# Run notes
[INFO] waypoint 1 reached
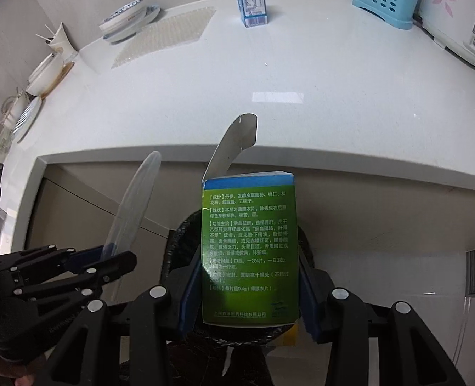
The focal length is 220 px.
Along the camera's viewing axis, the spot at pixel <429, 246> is 58.8 cm out.
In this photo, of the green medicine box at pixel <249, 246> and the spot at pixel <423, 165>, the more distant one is the spot at pixel <423, 165>.
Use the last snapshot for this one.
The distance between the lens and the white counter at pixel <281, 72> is 24.5 cm.
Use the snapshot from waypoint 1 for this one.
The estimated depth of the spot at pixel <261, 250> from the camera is 9.8 cm.
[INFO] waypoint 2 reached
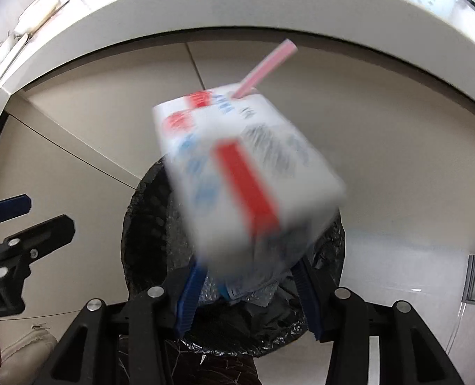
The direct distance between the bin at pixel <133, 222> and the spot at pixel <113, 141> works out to 25.3 cm.
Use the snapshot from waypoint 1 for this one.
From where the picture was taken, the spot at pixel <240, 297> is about 9.4 cm away.
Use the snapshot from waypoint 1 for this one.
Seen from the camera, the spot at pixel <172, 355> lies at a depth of 34.3 cm.
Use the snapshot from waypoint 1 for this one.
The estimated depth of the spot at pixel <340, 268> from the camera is 85.4 cm.
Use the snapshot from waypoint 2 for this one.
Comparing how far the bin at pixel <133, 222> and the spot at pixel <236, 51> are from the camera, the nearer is the spot at pixel <236, 51>.
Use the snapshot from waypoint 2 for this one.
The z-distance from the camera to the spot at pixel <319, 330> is 5.9 cm.
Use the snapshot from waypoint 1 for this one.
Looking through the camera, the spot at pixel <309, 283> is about 8.2 cm away.
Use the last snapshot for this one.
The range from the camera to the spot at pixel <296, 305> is 24.7 cm.
